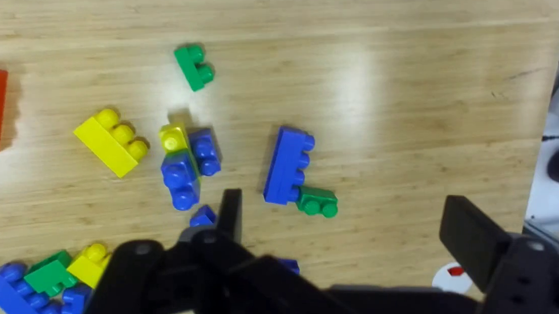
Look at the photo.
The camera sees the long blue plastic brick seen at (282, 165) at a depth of 60.0 cm.
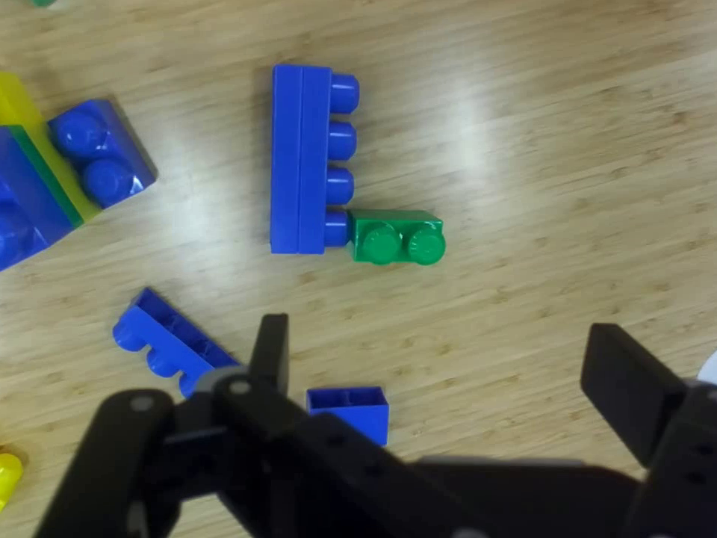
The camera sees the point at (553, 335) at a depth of 47.7 cm.
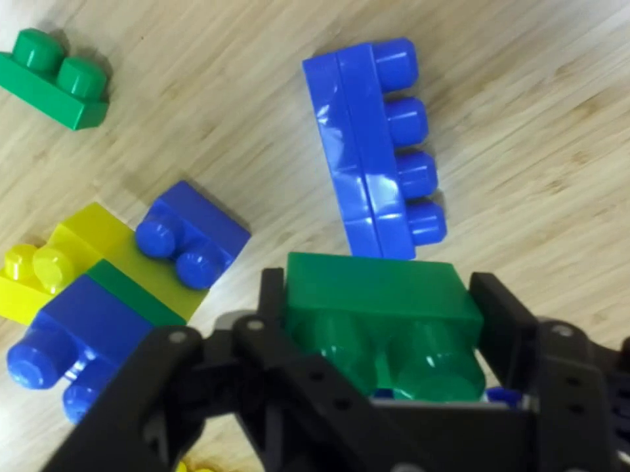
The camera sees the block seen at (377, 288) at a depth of 16.4 cm.
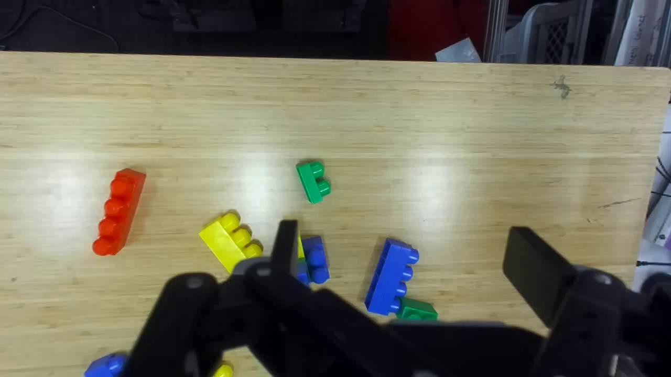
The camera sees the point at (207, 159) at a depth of 60.2 cm.
